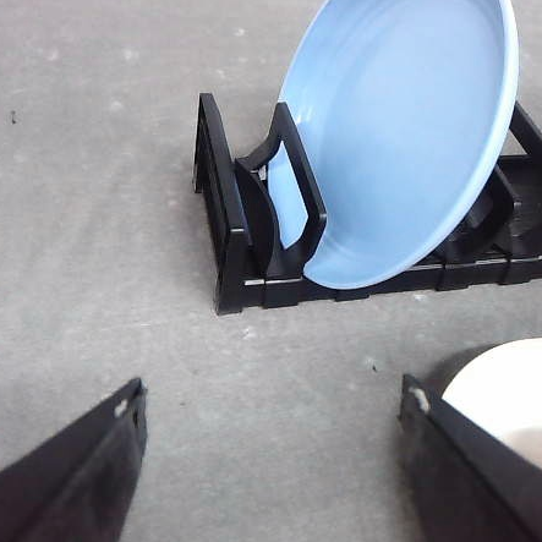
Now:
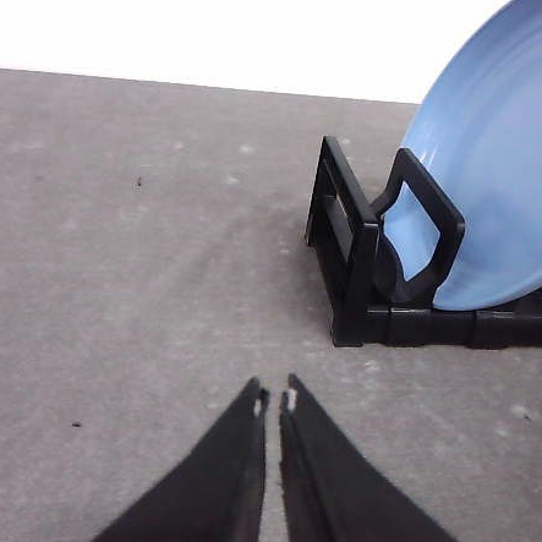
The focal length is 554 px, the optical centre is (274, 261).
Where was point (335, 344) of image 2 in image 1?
[218, 313]
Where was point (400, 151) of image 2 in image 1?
[278, 105]
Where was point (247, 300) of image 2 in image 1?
[135, 270]
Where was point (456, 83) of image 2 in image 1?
[336, 23]
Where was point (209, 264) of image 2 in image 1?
[96, 229]
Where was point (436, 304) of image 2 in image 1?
[306, 274]
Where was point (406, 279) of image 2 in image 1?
[282, 246]
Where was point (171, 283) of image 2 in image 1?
[59, 258]
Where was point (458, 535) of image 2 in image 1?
[305, 487]
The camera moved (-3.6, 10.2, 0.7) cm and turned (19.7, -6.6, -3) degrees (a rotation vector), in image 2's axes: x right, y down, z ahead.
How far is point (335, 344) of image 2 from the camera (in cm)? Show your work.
Match in image 1: (218, 313)
Lens distortion: small
Corrected for the turn = (218, 313) rotated by (-19.7, 6.6, 3) degrees = (272, 518)
Parallax in y = 518 - 344 = 174 px
Pixels from centre = 518 - 261 = 257 px
Depth = (focal length · move down - pixels from centre · move ahead) / parallax = (554 · 10.2 - 257 · 0.7) / 174 = (5650.8 - 179.9) / 174 = 5470.9 / 174 = 31.4 cm
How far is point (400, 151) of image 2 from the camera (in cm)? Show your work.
Match in image 1: (278, 105)
Lens distortion: small
Corrected for the turn = (278, 105) rotated by (-19.7, 6.6, 3) degrees = (345, 301)
Parallax in y = 301 - 151 = 150 px
Pixels from centre = 301 - 261 = 40 px
Depth = (focal length · move down - pixels from centre · move ahead) / parallax = (554 · 10.2 - 40 · 0.7) / 150 = (5650.8 - 28) / 150 = 5622.8 / 150 = 37.5 cm
